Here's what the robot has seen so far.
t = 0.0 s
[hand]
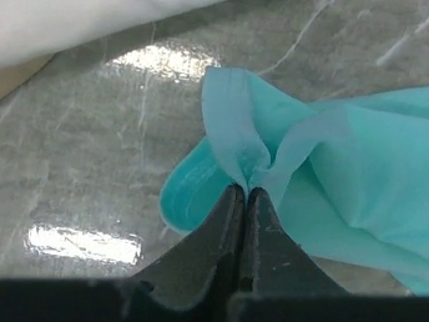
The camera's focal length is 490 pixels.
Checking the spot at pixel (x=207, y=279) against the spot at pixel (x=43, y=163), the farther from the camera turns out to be the spot at pixel (x=43, y=163).
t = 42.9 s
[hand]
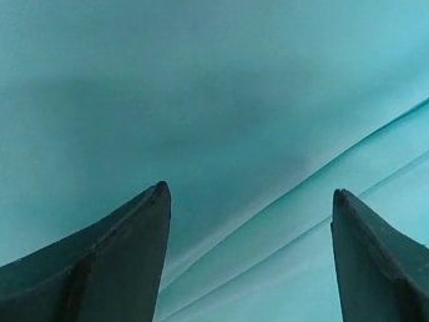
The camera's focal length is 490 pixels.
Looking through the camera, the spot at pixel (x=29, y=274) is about 86 millimeters away.
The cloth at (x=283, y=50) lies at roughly 171 millimeters from the camera.
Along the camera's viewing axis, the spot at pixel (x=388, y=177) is 216 millimeters out.
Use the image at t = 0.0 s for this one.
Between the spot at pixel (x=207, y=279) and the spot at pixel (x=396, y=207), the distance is 168 millimeters.
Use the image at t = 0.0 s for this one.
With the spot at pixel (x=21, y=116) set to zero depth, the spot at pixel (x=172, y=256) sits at -160 millimeters.
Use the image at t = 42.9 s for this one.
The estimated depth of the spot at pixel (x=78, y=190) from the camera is 162 millimeters.
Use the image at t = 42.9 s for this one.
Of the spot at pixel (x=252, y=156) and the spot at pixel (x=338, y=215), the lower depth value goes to the spot at pixel (x=338, y=215).
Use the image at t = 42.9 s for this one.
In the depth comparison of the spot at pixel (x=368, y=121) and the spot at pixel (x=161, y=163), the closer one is the spot at pixel (x=161, y=163).
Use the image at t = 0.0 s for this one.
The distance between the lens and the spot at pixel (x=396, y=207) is 224 millimeters.
